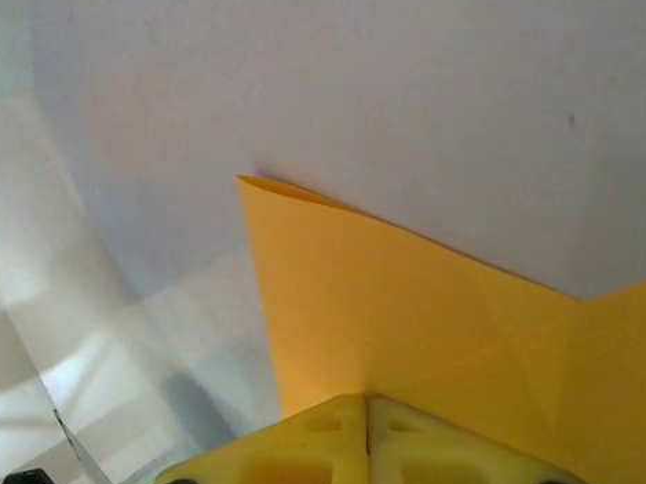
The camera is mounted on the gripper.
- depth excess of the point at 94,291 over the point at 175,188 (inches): 4.3
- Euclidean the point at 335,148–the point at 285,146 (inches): 0.5
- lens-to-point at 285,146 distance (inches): 3.3
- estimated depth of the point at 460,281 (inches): 2.5
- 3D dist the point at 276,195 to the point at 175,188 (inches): 1.8
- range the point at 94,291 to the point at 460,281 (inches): 7.9
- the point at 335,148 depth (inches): 2.9
